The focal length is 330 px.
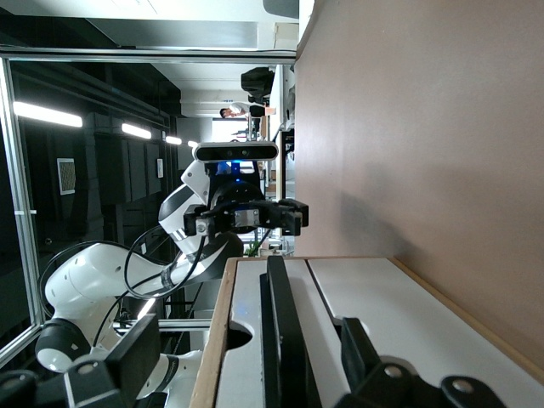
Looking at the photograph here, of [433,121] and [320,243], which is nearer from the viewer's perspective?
[433,121]

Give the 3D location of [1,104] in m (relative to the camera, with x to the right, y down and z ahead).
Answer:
(-1.083, -0.402, 1.294)

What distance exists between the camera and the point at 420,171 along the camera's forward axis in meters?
0.35

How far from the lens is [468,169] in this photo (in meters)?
0.27

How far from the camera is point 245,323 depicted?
242 mm

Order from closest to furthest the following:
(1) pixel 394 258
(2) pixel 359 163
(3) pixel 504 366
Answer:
(3) pixel 504 366 < (1) pixel 394 258 < (2) pixel 359 163

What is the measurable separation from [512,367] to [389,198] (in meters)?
0.26

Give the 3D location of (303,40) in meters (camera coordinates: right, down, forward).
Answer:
(0.099, -0.567, 1.123)

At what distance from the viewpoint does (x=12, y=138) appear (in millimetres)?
1309

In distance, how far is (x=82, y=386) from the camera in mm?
99

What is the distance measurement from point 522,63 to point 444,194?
0.12 meters

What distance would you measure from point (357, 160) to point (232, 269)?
313mm

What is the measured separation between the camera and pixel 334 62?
2.305ft

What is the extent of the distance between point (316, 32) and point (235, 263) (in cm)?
76.0

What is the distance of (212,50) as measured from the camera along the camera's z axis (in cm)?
127.7

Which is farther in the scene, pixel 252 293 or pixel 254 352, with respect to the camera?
pixel 252 293

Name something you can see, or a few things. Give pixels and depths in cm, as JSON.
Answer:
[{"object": "handle", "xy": [280, 339], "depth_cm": 16.2}]

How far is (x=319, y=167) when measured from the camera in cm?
88.3
